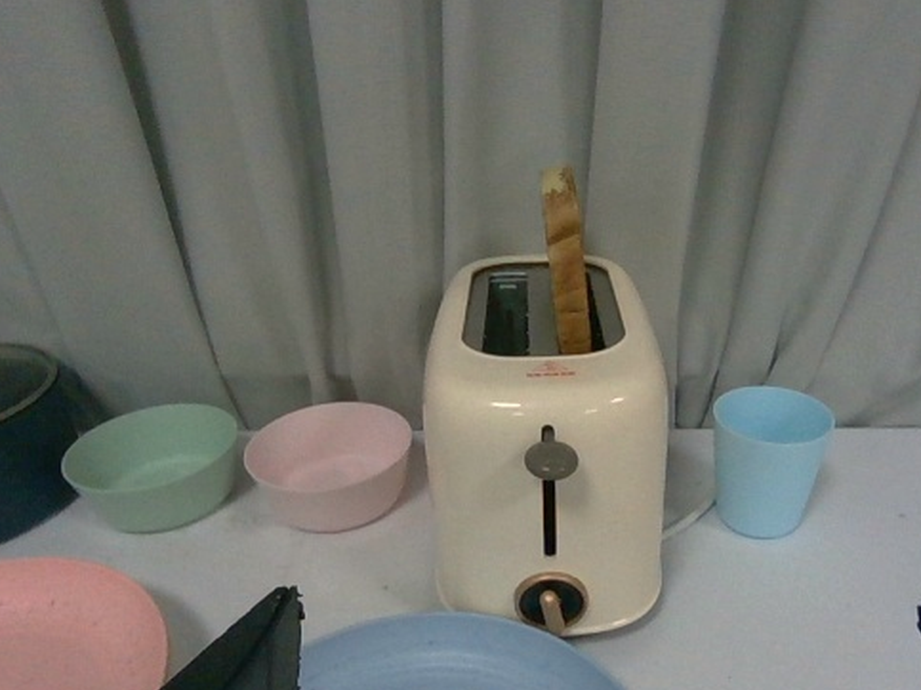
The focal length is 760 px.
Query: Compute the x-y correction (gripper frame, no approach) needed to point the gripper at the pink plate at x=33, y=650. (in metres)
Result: 0.287 m to the left and 0.260 m down.
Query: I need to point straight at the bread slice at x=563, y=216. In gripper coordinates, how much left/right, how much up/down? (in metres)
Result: 0.014 m to the right and 0.038 m down.
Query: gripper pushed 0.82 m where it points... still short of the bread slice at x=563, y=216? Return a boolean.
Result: False
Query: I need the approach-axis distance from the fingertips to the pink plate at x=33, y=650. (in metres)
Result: 0.230 m.
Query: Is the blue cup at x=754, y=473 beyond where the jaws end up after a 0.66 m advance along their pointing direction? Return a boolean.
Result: False
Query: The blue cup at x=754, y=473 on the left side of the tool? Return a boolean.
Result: False
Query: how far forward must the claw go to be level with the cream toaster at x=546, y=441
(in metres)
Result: 0.223 m.
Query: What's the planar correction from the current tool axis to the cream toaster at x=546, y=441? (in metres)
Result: 0.003 m to the right and 0.114 m down.
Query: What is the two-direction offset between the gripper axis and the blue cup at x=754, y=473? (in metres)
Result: 0.139 m to the right and 0.200 m down.
